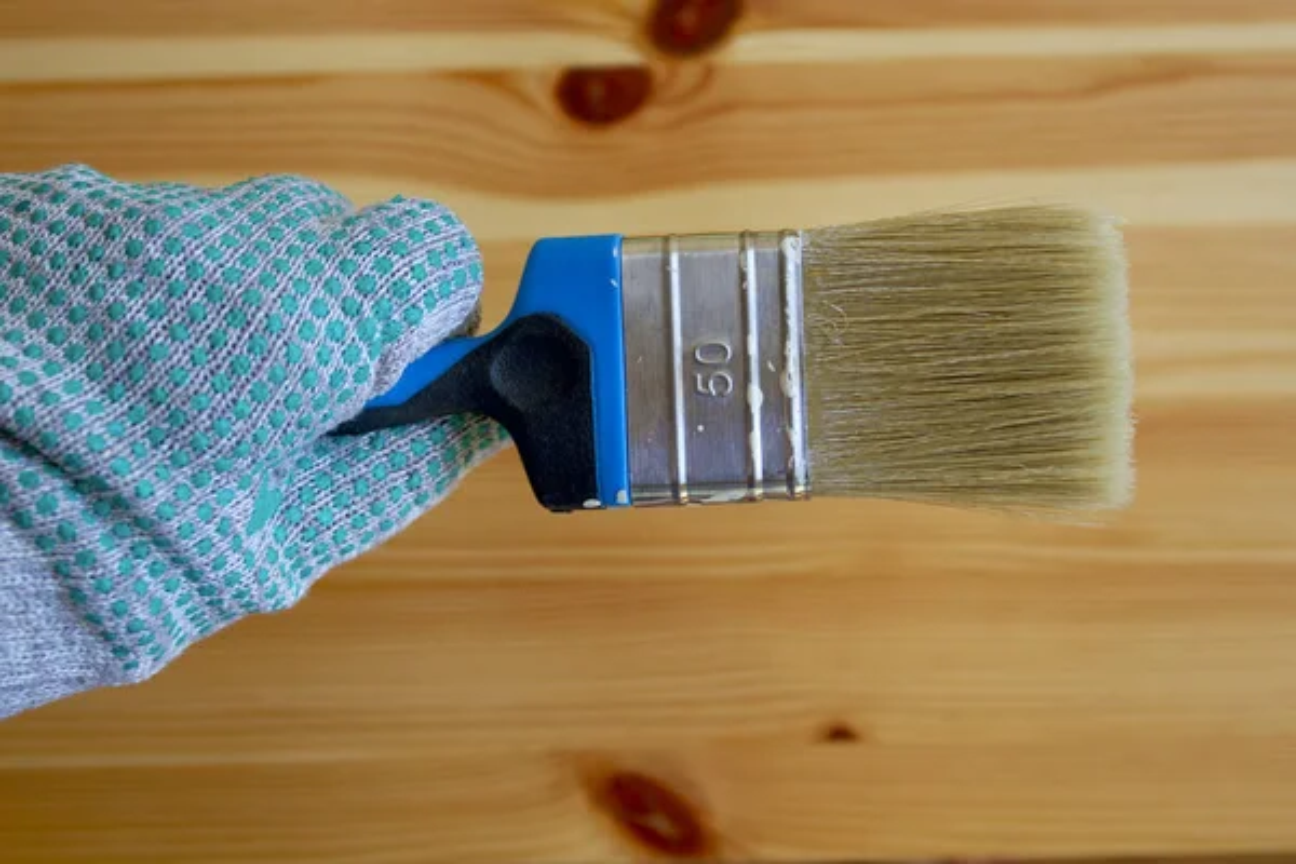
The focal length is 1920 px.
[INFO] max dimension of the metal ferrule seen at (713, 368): 5.0 cm
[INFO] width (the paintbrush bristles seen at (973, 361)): 5.6 cm
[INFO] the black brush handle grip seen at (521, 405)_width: 3.4 cm
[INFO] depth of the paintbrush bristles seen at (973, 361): 36.3 cm
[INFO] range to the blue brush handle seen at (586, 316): 36.2 cm
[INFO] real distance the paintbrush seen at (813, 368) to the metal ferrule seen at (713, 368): 1.9 cm
